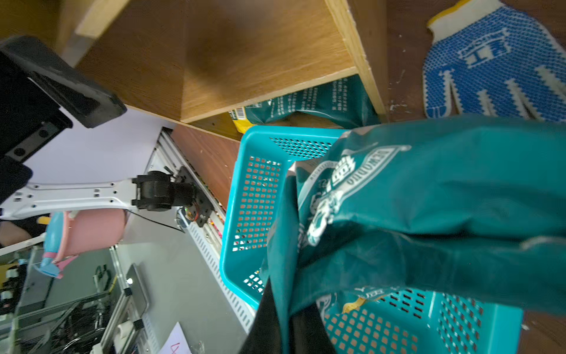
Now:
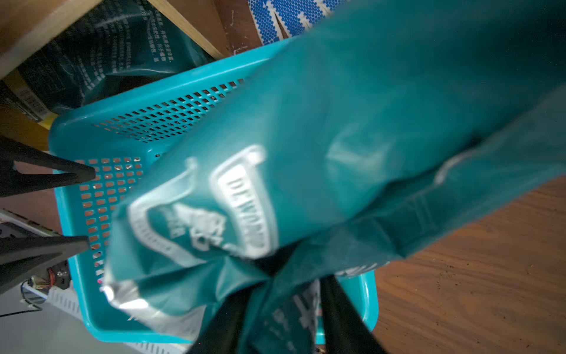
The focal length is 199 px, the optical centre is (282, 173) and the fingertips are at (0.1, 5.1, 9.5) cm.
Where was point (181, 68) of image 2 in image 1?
[349, 118]
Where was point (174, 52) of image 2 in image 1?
[348, 104]
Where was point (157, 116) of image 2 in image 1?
[309, 146]
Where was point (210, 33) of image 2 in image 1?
[382, 91]
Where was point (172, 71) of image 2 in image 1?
[341, 119]
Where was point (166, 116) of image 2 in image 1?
[315, 148]
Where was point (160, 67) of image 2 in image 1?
[334, 115]
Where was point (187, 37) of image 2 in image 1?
[366, 96]
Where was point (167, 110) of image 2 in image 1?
[318, 145]
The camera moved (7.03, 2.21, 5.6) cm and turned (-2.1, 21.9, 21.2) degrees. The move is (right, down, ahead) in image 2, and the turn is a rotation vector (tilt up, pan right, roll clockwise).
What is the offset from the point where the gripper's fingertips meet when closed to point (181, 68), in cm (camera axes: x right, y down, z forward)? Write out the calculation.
In image 1: (349, 118)
Lens distortion: small
Without the rotation = (349, 118) rotated by (2.1, -21.9, -21.2) degrees = (248, 106)
Parallax in x = 248 - 181 = 67 px
Pixels from centre = 248 - 282 = -34 px
Depth = (focal length * move right - pixels from centre * move ahead) / parallax = (199 * 7.03 - (-34) * 5.6) / 67 = (1398.97 - (-190.4)) / 67 = 1589.37 / 67 = 23.7 cm
Right of the camera: about -12.2 cm
Down from the camera: about -11.7 cm
Offset = (right, down, depth) - fingertips = (-12.2, -11.7, 23.7) - (0.1, 5.1, 9.5) = (-12.3, -16.8, 14.2) cm
Between the fingers? no
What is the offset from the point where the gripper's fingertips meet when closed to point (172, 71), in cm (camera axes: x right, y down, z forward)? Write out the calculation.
In image 1: (341, 119)
Lens distortion: small
Without the rotation = (341, 119) rotated by (2.1, -21.9, -21.2) degrees = (241, 109)
Parallax in x = 241 - 172 = 69 px
Pixels from centre = 241 - 282 = -41 px
Depth = (focal length * move right - pixels from centre * move ahead) / parallax = (199 * 7.03 - (-41) * 5.6) / 69 = (1398.97 - (-229.6)) / 69 = 1628.57 / 69 = 23.6 cm
Right of the camera: about -13.2 cm
Down from the camera: about -11.3 cm
Offset = (right, down, depth) - fingertips = (-13.2, -11.3, 23.6) - (0.1, 5.1, 9.5) = (-13.3, -16.4, 14.1) cm
Between the fingers? no
